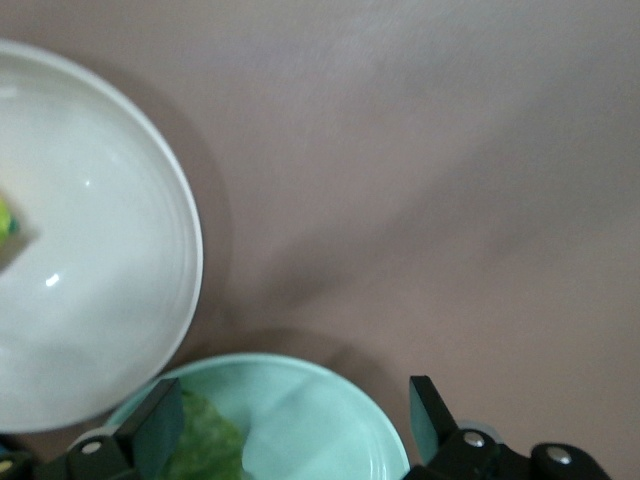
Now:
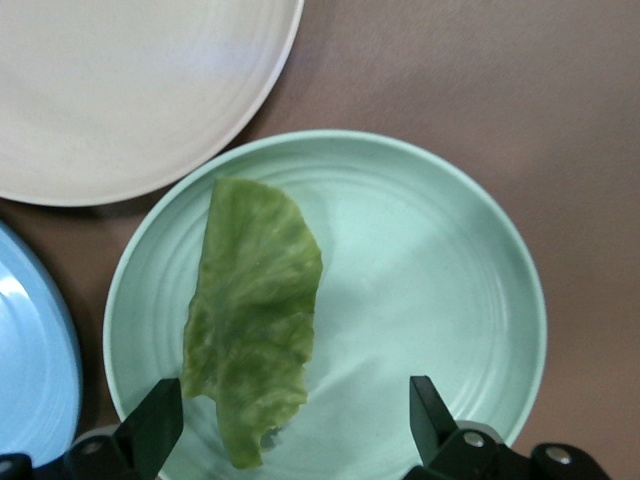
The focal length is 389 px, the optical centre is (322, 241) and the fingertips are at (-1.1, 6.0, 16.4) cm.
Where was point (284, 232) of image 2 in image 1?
[208, 422]
